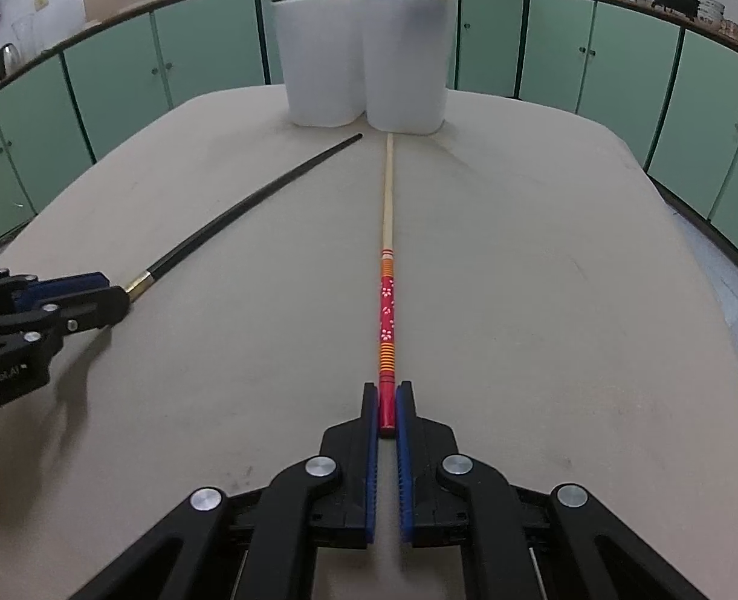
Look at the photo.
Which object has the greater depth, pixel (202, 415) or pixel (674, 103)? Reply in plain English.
Pixel (674, 103) is more distant.
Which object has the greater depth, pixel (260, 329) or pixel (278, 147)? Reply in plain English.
Pixel (278, 147) is more distant.
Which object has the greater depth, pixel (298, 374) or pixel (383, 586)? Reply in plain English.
Pixel (298, 374) is more distant.
